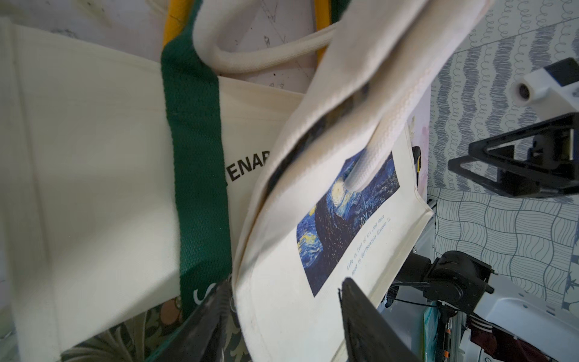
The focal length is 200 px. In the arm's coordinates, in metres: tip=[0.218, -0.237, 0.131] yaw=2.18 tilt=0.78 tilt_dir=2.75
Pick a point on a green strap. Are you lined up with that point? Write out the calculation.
Green strap: pixel (194, 157)
Spot straight below the gripper: (221, 242)
Error right in the picture ≈ -0.016 m
Error up in the picture ≈ 0.059 m
Picture right, in the arm's axes = (cos(yaw), sin(yaw)) = (cos(2.18), sin(2.18)) = (-0.572, 0.820)
Picture up, in the arm's axes = (-sin(yaw), cos(yaw)) = (-0.820, -0.572)
Move = error right · picture right + error up · picture up = -0.016 · (-0.572, 0.820) + 0.059 · (-0.820, -0.572) = (-0.039, -0.047) m
New position = tip + move = (0.218, -0.237) + (-0.039, -0.047) = (0.179, -0.284) m
Distance to move = √((-0.039)² + (-0.047)²) = 0.061 m
Lined up (within 0.02 m)? 0.061 ≥ 0.02, so no
